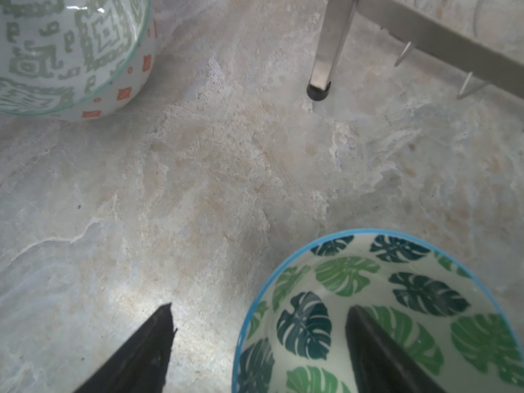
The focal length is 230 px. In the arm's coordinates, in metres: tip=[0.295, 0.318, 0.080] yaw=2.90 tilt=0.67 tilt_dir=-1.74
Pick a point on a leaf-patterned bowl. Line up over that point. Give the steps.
Leaf-patterned bowl: pixel (414, 293)
Where the gripper would land: (258, 308)
Gap right in the picture ≈ 0.087 m
Gap up in the picture ≈ 0.001 m
Picture right, in the arm's axes = (cos(yaw), sin(yaw)) = (cos(2.90), sin(2.90)) = (-0.971, 0.239)
Picture up, in the arm's axes = (-sin(yaw), cos(yaw)) = (-0.239, -0.971)
Move = gap right × picture right + gap up × picture up = 0.087 × (-0.971, 0.239) + 0.001 × (-0.239, -0.971) = (-0.085, 0.020) m
New position = tip + move = (0.295, 0.318) + (-0.085, 0.020) = (0.210, 0.338) m
Distance to move = √((-0.085)² + 0.020²) = 0.087 m
Lined up to begin with (within 0.02 m)? 0.087 ≥ 0.02, so no
